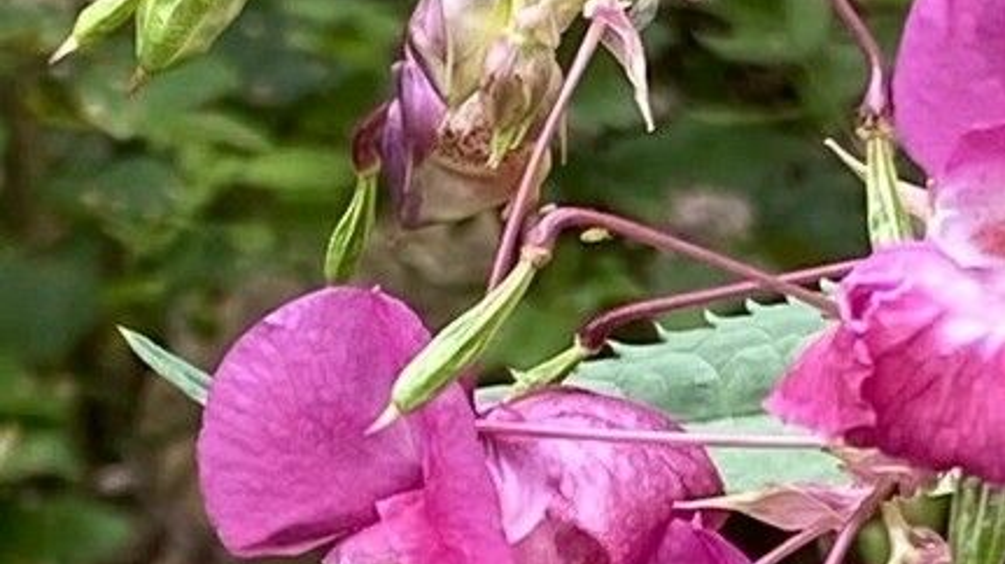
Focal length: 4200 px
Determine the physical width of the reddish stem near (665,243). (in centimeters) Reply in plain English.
A grasp on the reddish stem near (665,243) requires a jaw opening of about 0.1 cm.
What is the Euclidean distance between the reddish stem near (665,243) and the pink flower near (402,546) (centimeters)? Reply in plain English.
The distance of the reddish stem near (665,243) from the pink flower near (402,546) is about 2.7 cm.
